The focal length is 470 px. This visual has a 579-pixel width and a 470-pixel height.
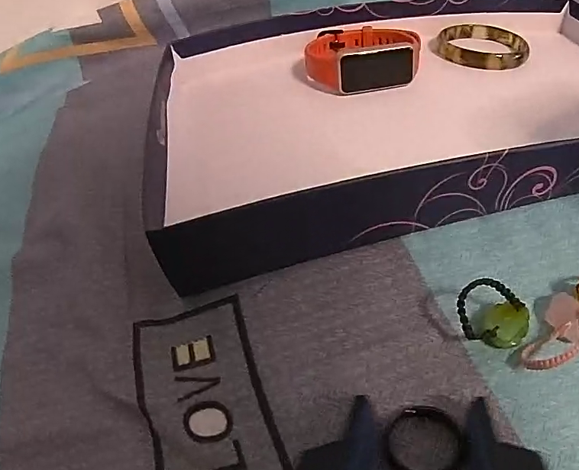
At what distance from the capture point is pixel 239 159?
219 millimetres

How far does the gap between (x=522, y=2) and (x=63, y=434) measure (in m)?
0.377

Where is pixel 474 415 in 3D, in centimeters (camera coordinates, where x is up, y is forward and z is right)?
(-4.4, 10.1, 4.4)

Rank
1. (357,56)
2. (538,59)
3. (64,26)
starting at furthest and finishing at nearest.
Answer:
(64,26) → (538,59) → (357,56)

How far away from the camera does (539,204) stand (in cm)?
17.4

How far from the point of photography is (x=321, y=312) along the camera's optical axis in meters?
0.153

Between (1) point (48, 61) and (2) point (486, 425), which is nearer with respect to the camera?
(2) point (486, 425)

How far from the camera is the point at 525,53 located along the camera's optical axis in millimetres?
259

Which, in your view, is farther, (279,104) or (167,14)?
(167,14)

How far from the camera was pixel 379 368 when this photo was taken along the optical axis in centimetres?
13.5

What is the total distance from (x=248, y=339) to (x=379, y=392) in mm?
46

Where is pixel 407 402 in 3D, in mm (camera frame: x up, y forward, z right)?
(-48, 125, 33)

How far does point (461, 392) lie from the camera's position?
124mm

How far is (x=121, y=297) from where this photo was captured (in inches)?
6.76

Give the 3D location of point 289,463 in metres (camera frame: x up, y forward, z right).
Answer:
(-0.062, 0.118, -0.002)

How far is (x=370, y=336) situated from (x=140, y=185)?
13.8 centimetres

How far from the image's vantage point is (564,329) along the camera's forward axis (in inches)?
5.04

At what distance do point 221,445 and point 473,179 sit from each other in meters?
0.121

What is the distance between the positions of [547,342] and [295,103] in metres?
0.180

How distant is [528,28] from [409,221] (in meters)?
0.251

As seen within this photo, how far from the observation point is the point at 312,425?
12.5 cm

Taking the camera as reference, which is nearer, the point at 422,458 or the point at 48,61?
the point at 422,458

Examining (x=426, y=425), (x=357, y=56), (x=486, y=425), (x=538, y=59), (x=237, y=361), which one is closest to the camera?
(x=486, y=425)
